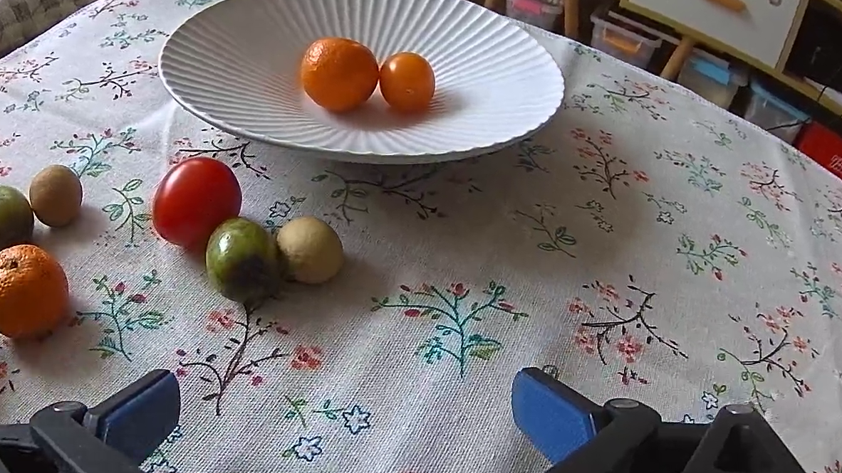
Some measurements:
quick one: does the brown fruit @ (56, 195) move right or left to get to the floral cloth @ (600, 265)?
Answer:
Right
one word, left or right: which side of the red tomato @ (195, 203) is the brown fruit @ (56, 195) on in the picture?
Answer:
Left
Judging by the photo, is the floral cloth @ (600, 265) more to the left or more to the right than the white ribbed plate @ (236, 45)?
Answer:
Right
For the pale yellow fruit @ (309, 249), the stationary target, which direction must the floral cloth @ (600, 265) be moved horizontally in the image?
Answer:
Left
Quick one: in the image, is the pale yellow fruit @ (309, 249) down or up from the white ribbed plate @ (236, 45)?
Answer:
Down
